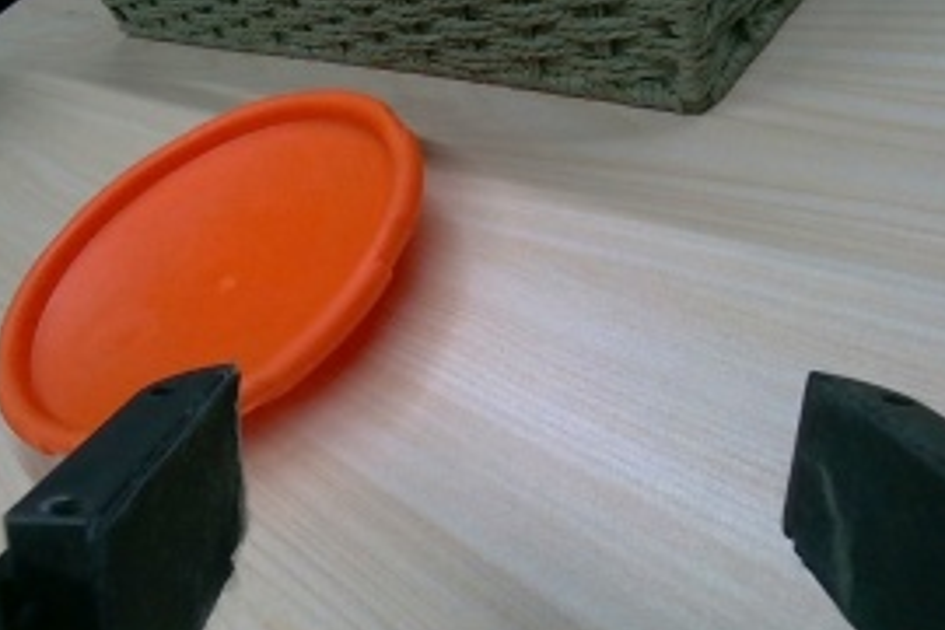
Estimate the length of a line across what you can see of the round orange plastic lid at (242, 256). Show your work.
Physical span ≈ 14.3 cm
Endpoints: (3, 416), (414, 142)
Apparent span = √((414 - 3)² + (416 - 142)²) = 494 px
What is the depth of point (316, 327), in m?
0.192
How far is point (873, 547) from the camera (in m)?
0.082
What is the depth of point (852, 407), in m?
0.085
